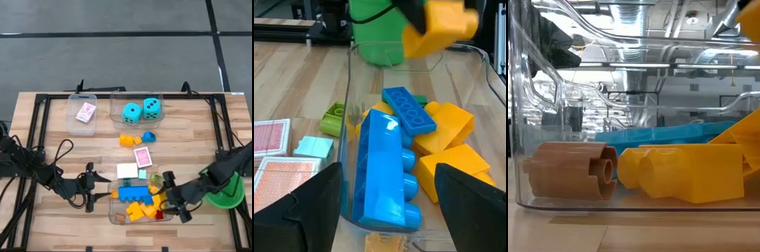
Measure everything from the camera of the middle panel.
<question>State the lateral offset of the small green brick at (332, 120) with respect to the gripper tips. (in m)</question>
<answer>0.062 metres to the left.</answer>
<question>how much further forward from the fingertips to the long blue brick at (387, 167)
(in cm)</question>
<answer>10.3 centimetres.</answer>
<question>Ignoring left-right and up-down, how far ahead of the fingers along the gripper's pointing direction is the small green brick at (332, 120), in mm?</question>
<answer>209 millimetres.</answer>
